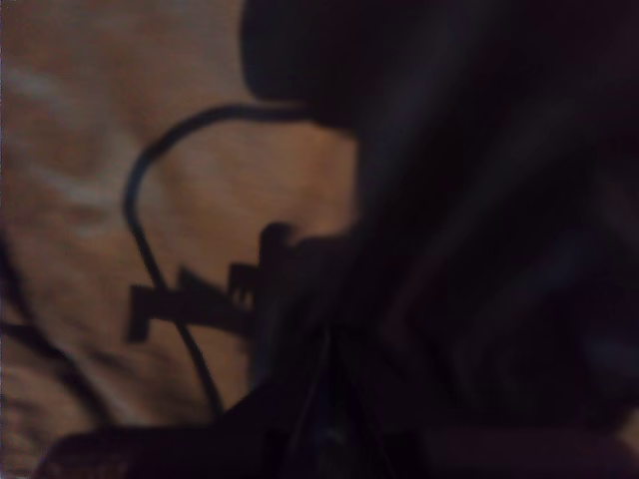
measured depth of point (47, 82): 14.3 centimeters
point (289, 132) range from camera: 12.5 centimeters
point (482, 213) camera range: 11.7 centimeters
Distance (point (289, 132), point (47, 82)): 8.2 centimeters
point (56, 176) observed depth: 15.0 centimeters
